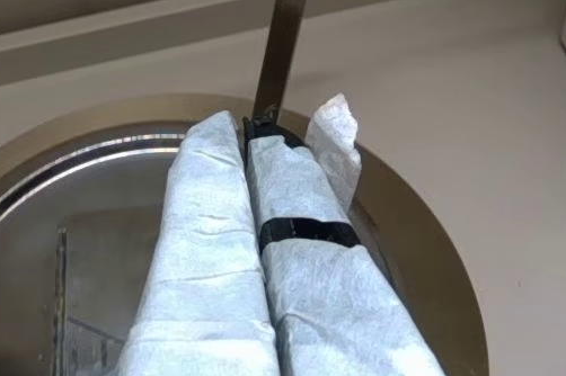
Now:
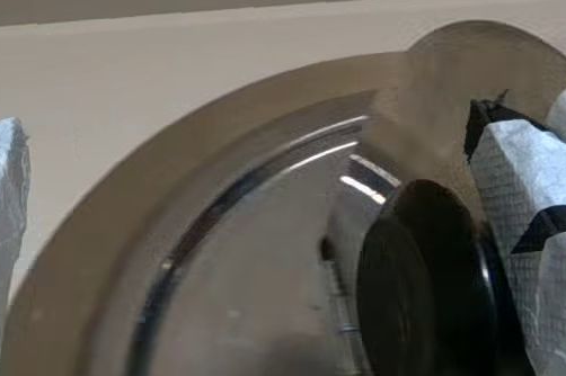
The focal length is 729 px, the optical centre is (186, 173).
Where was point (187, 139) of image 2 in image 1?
out of view
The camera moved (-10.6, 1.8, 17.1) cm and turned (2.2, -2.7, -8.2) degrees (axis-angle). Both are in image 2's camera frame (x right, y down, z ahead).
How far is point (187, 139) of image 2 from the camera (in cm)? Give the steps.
Match in image 1: out of view, so can't triangulate
Depth ≈ 24.7 cm
